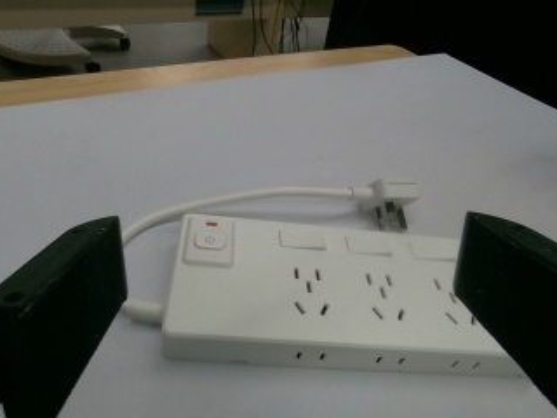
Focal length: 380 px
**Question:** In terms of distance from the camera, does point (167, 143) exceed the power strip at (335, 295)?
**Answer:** yes

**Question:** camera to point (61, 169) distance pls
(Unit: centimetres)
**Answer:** I'd say 28.4 cm.

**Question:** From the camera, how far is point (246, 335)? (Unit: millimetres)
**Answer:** Its depth is about 188 mm.

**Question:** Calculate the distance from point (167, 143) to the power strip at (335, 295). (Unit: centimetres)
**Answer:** The distance is about 20.7 cm.

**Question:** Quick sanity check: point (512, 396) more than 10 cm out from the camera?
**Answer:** yes

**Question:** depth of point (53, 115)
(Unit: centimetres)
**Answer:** That's 33.5 cm.

